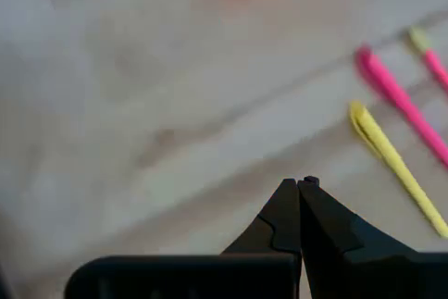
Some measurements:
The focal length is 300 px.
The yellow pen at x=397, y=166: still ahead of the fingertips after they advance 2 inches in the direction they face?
Yes

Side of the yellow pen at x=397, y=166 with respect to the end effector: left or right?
Right

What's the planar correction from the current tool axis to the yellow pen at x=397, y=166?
Right 3.9 inches, down 2.1 inches

